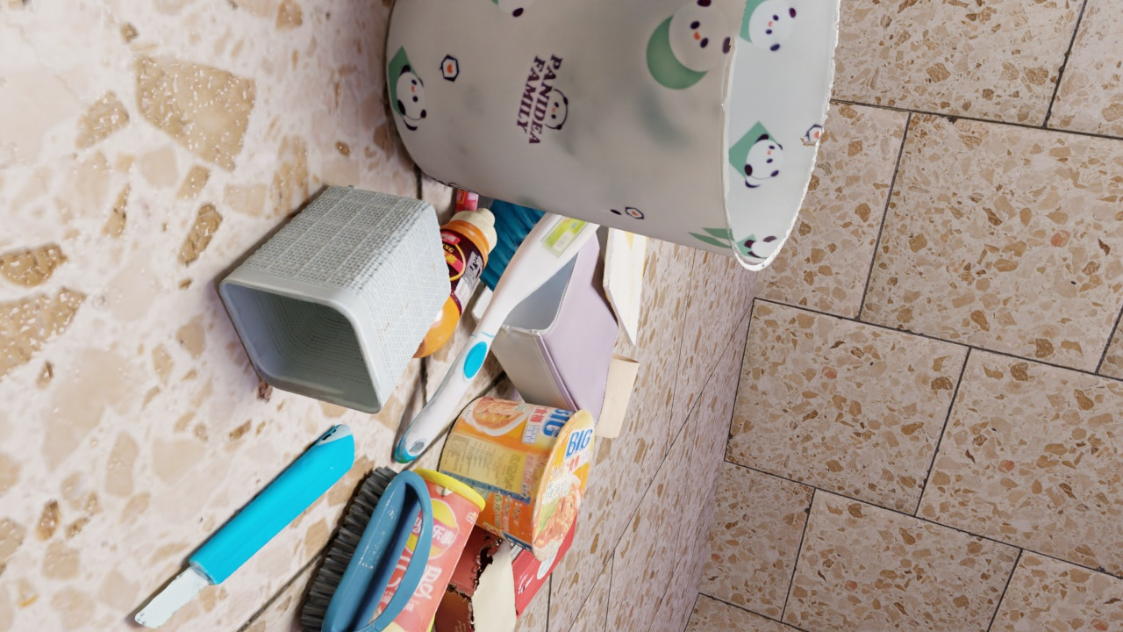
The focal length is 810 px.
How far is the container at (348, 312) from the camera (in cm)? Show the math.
Endpoints: (218, 290), (449, 290)
True size ≈ 14.2 cm
Size in the image = 449 − 218 = 231 px
Distance = focal length × true size ÷ size in the image = 810 × 14.2 ÷ 231 = 49.8 cm
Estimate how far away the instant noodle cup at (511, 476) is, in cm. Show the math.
Endpoints: (538, 404), (539, 560)
True size ≈ 15.4 cm
Size in the image = √((539 − 538)² + (560 − 404)²) = 156 px
Distance = focal length × true size ÷ size in the image = 810 × 15.4 ÷ 156 = 80.0 cm
